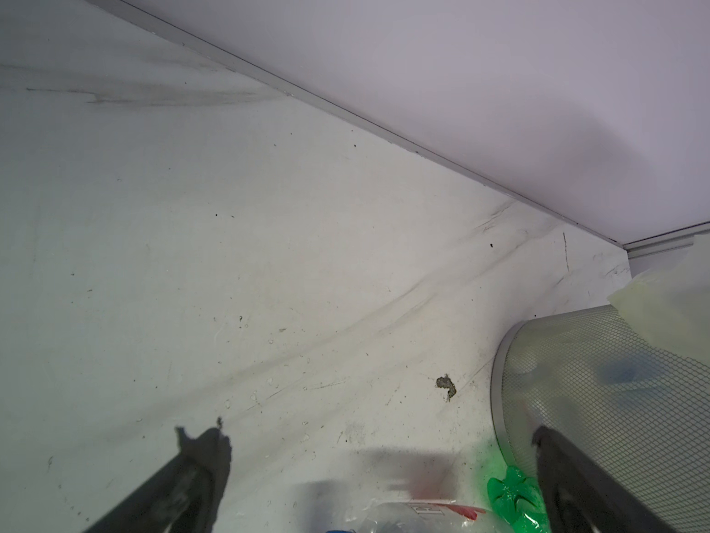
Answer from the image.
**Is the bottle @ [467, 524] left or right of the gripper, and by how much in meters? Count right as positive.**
0.071

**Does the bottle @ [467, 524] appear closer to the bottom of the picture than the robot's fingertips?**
yes

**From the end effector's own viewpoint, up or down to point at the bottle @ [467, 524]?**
down

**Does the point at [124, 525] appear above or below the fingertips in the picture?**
below

